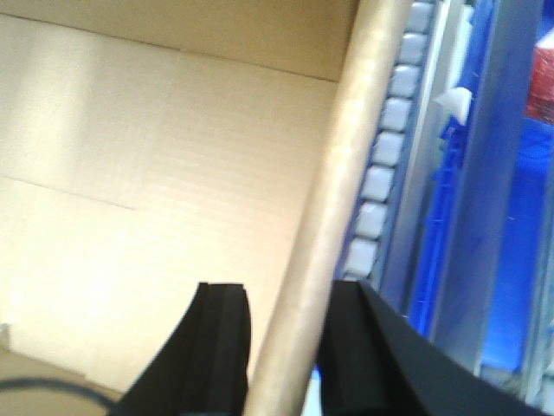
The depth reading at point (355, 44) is 12.1 cm.
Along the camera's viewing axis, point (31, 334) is 32.2 cm out.
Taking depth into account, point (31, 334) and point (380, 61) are 32.6 cm apart.
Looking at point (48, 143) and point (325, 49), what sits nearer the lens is point (325, 49).
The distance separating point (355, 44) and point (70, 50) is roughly 30.1 cm.
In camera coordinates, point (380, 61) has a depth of 11.9 cm.
